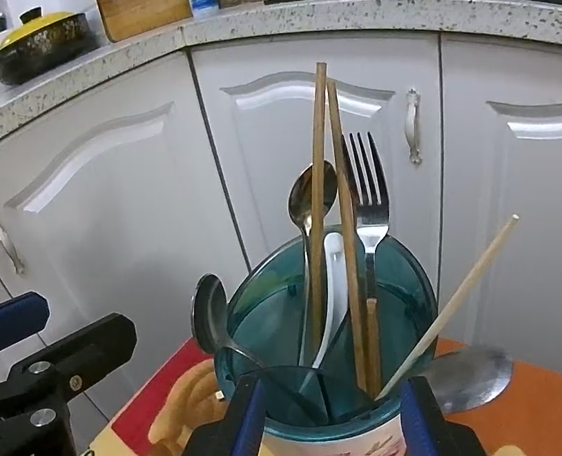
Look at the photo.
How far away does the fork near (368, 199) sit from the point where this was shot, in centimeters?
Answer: ~24.1 cm
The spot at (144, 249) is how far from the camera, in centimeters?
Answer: ~75.0 cm
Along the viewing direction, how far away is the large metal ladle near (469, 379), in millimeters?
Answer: ~148 mm
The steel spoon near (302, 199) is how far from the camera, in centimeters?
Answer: ~24.3 cm
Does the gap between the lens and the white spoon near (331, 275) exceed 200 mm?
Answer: yes
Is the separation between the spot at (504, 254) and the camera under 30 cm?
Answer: no
